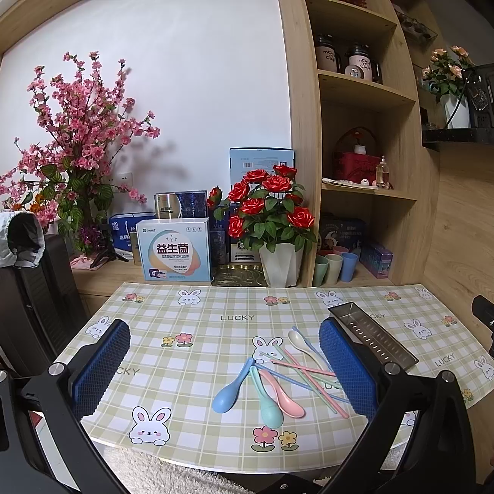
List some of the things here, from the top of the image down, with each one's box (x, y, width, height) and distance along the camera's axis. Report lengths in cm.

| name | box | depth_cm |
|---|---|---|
| red basket | [332, 127, 49, 58] | 79.4 |
| white blue box | [230, 147, 65, 41] | 91.4 |
| glass bottle | [376, 156, 13, 33] | 67.8 |
| red rose plant | [207, 165, 109, 87] | 65.6 |
| white blue box | [109, 212, 48, 48] | 105.2 |
| white blue box | [136, 218, 76, 65] | 85.6 |
| plastic cup | [340, 252, 18, 30] | 79.4 |
| plastic cup | [325, 254, 18, 32] | 81.9 |
| plastic cup | [313, 255, 16, 32] | 80.8 |
| plastic spoon | [288, 330, 37, 40] | 52.9 |
| plastic spoon | [212, 357, 43, 56] | 36.6 |
| plastic spoon | [250, 366, 33, 63] | 33.5 |
| plastic spoon | [259, 369, 46, 49] | 34.6 |

